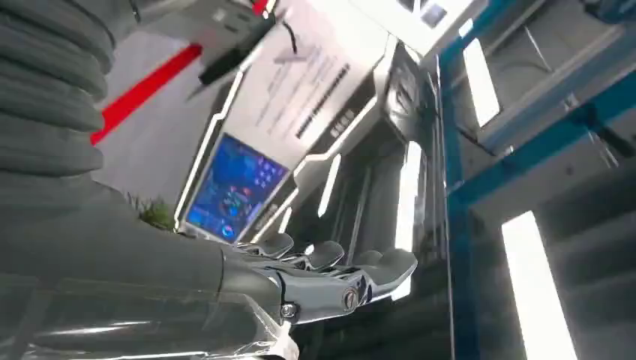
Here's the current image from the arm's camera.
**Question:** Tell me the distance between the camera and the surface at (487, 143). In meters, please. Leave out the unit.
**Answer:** 2.31

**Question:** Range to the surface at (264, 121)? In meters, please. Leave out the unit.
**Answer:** 6.01

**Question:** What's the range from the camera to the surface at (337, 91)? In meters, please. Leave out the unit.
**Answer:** 5.40

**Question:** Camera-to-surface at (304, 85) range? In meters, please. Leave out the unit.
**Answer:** 5.44

